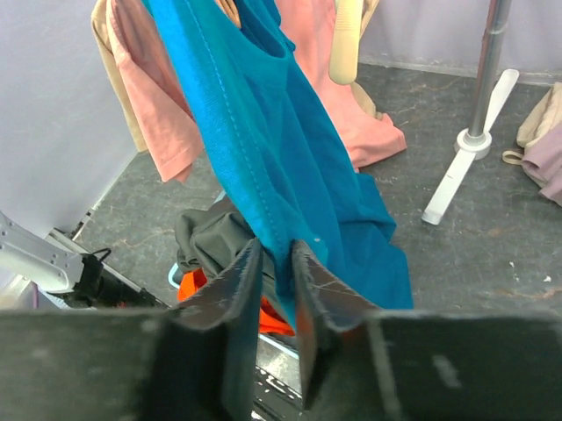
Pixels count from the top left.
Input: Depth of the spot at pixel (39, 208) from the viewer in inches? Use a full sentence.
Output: Relative to the camera, the spot at pixel (39, 208) sits at a depth of 32.6 inches.
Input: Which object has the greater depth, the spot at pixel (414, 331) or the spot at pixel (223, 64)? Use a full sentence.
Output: When the spot at pixel (414, 331) and the spot at pixel (223, 64) are compared by camera distance, the farther is the spot at pixel (223, 64).
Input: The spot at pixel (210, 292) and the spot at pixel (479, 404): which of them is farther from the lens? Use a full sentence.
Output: Comparing how far the spot at pixel (210, 292) and the spot at pixel (479, 404) are from the camera, the farther is the spot at pixel (210, 292).
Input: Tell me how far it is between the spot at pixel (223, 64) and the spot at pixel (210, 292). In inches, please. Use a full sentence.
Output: Between the spot at pixel (223, 64) and the spot at pixel (210, 292), the distance is 3.2 inches.
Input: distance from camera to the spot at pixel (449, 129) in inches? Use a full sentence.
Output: The camera depth at the spot at pixel (449, 129) is 26.3 inches.
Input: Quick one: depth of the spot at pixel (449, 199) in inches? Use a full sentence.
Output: Along the camera's viewing axis, the spot at pixel (449, 199) is 22.9 inches out.
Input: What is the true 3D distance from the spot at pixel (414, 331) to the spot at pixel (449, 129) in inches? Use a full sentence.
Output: The 3D distance between the spot at pixel (414, 331) and the spot at pixel (449, 129) comes to 28.8 inches.
